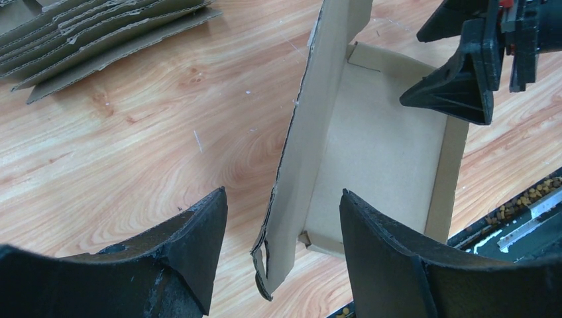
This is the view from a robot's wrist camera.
Q: You're trying to reach the box at x=369, y=146. Move left or right?
A: Pretty sure it's right.
Q: In which direction and by how much should the end effector translate sideways to align with the thin cardboard at x=59, y=82?
A: It's 183 millimeters to the left.
Q: How much more forward travel do the fingers need to be level with the box at x=369, y=146?
A: 126 millimeters from the fingertips.
Q: Along the approach vector, what's the offset from the TCP to the thin cardboard at x=59, y=82?
A: About 113 millimeters along the axis.
